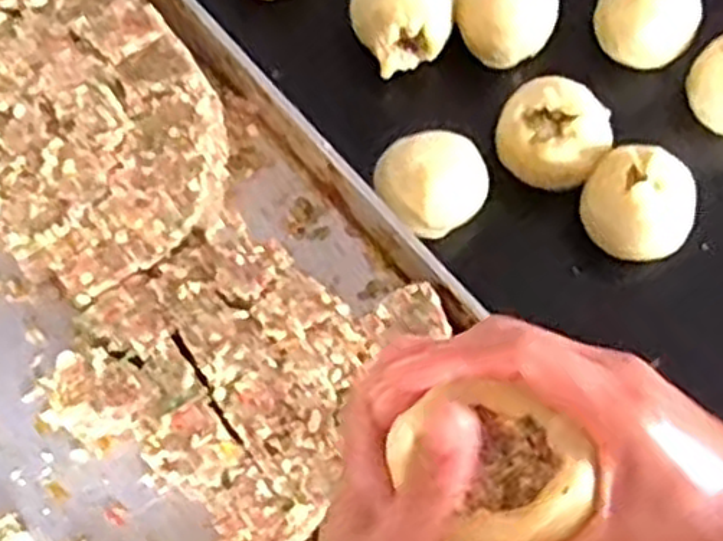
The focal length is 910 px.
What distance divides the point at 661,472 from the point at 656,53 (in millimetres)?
489

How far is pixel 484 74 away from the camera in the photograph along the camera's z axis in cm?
76.7

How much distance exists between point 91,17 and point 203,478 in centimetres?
35.5

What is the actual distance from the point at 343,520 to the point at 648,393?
0.114 m

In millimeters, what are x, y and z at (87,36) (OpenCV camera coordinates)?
(-201, -169, 678)

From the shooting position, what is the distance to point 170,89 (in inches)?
25.96

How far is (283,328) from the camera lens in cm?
59.5

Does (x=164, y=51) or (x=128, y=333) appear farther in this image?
(x=164, y=51)

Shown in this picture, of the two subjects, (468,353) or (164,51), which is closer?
(468,353)

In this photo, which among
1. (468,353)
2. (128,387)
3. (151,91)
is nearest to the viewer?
(468,353)

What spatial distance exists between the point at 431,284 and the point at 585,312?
0.452 ft

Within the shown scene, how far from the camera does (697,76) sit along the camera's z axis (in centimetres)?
72.2

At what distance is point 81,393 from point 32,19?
293mm

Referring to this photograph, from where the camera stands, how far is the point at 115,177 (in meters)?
0.636

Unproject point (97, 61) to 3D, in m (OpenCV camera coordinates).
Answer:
(-0.192, -0.150, 0.669)

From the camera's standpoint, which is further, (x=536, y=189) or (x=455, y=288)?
(x=536, y=189)

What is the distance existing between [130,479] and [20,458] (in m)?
0.078

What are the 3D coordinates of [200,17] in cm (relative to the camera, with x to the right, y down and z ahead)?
(-12.2, -18.9, 70.5)

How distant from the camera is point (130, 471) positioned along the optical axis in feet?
2.012

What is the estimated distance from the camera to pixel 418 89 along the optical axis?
2.512 ft

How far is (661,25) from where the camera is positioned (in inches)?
28.17

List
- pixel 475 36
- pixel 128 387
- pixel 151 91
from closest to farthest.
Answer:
pixel 128 387, pixel 151 91, pixel 475 36

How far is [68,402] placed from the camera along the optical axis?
57.0 cm
